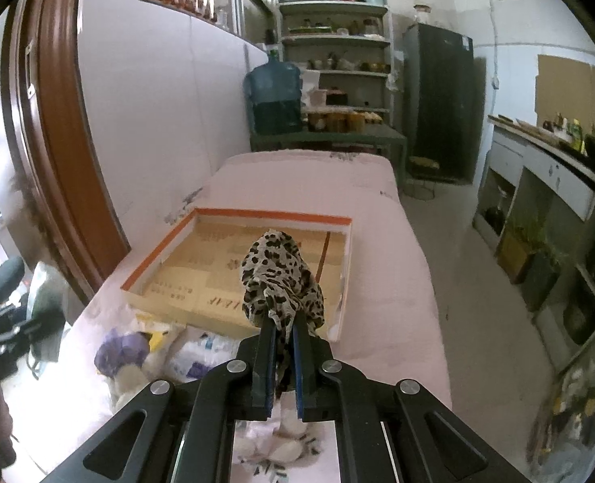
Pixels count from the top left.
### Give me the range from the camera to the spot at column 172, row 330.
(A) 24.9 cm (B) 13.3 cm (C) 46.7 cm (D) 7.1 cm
A

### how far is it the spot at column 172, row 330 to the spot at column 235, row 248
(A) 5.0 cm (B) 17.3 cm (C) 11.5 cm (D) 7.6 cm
B

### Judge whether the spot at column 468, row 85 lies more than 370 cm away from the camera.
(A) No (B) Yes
A

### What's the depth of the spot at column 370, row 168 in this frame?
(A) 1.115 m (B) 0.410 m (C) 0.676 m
C

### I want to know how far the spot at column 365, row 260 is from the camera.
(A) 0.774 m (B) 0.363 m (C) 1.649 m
B

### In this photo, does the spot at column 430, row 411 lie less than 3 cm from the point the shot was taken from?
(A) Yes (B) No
B

